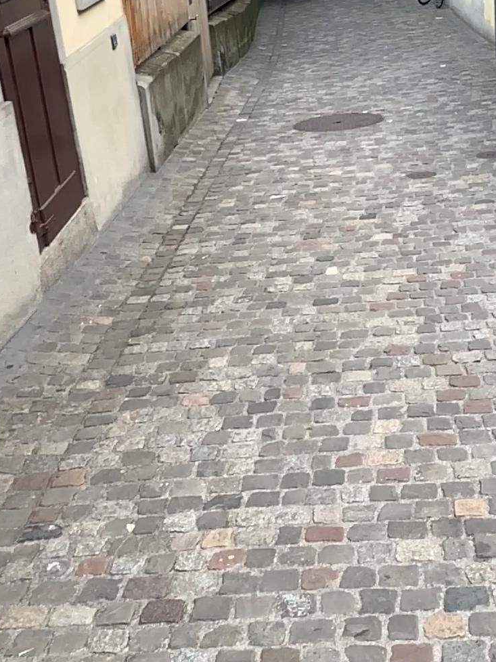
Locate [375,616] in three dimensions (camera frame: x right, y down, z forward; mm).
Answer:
(289, 641, 2482)

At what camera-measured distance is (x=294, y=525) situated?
2889 millimetres

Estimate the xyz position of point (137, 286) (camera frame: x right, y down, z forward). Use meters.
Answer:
(-0.50, -0.20, 4.96)

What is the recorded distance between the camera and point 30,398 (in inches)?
153

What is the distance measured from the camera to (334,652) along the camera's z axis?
7.82 ft

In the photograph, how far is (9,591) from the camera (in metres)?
2.77

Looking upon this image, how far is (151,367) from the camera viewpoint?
405 cm

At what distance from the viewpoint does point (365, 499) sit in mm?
2965

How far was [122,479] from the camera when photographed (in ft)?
10.7

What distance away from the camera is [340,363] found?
3869 mm

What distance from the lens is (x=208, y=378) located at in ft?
12.8
